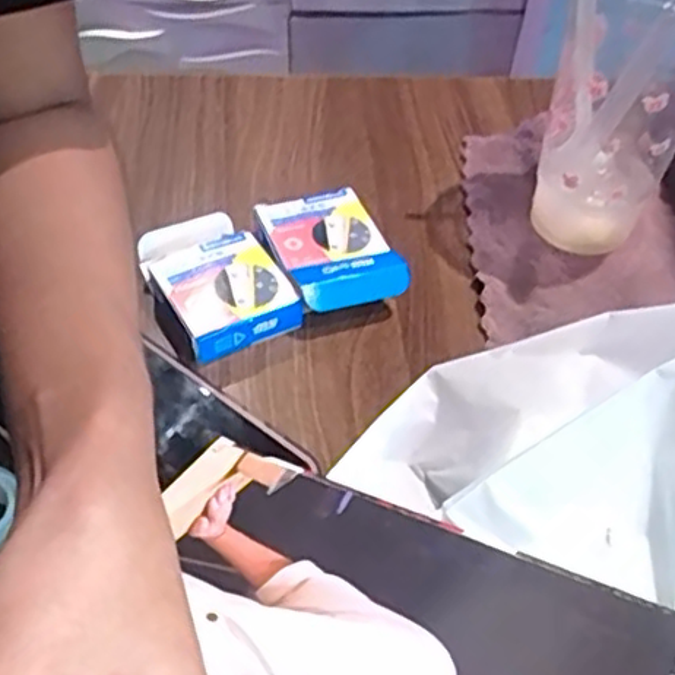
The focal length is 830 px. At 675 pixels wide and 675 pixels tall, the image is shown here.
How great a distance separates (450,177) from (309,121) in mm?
107

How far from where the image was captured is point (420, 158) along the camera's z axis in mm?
539

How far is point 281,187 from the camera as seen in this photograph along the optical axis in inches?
19.73

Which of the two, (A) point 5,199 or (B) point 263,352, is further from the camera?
(B) point 263,352

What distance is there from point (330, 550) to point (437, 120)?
35.4cm

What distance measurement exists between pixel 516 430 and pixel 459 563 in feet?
0.222

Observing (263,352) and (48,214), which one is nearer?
(48,214)

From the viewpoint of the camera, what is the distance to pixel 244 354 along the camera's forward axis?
0.412m

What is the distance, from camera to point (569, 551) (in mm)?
312

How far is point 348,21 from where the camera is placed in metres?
1.635

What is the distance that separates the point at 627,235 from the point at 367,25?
130.4 cm

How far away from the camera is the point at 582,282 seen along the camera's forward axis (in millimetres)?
452

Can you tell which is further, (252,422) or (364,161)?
(364,161)

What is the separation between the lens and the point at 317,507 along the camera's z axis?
32.1cm

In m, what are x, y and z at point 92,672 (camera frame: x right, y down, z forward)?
(-0.057, 0.078, 0.188)

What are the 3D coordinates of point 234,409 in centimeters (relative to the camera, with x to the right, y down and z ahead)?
(-4.6, 3.3, 37.2)

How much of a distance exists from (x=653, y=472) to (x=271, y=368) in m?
0.186

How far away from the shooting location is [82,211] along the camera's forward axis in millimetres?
305

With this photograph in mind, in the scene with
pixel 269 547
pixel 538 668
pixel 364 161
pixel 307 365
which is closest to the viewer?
pixel 538 668

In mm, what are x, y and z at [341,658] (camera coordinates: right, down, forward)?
(1, 105, 264)

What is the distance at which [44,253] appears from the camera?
11.34 inches

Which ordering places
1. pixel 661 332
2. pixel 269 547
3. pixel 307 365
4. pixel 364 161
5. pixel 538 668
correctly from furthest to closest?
pixel 364 161 → pixel 307 365 → pixel 661 332 → pixel 269 547 → pixel 538 668

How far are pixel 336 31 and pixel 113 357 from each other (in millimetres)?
1514
